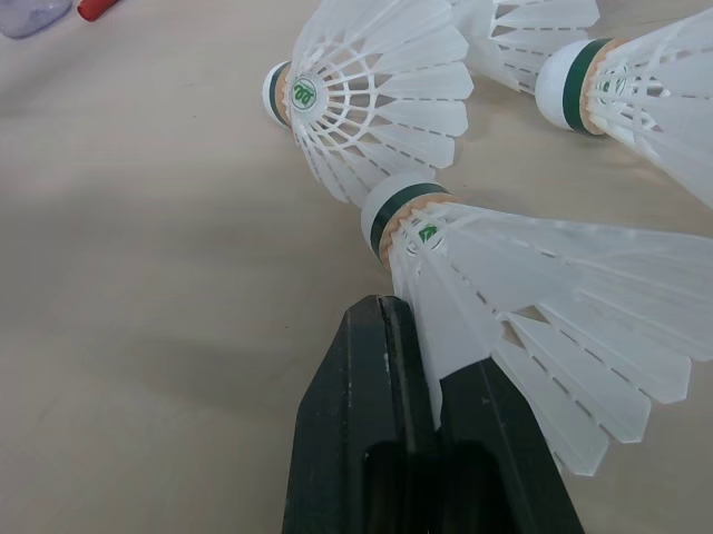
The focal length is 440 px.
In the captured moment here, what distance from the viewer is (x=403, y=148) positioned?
0.467ft

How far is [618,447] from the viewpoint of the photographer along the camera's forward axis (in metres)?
0.083

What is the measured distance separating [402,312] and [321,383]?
0.079ft

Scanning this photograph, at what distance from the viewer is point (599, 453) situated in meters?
0.087

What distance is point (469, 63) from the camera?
0.503 ft

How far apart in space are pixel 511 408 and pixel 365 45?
118mm

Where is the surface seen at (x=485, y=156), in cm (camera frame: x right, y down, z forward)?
(4.0, -3.6, 13.7)

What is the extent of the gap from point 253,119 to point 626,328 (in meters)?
0.157

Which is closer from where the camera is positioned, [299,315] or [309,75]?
[299,315]

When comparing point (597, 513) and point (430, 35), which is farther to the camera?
point (430, 35)

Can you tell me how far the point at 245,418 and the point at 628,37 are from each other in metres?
0.171

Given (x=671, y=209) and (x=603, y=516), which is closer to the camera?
(x=603, y=516)

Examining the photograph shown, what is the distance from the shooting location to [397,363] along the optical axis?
67mm

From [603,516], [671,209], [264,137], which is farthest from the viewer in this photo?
[264,137]

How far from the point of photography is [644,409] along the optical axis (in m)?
0.087

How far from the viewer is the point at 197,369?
116 mm

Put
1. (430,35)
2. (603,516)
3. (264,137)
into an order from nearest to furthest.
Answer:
(603,516) < (430,35) < (264,137)

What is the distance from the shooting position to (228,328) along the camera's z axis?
12.2 centimetres

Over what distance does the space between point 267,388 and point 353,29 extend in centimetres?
11.0

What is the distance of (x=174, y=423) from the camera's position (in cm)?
10.9

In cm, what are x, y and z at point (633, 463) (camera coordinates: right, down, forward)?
(5.1, 3.6, 8.0)

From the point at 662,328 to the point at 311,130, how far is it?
11.3 centimetres

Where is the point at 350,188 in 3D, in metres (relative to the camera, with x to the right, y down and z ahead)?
(-0.002, -0.026, 0.141)
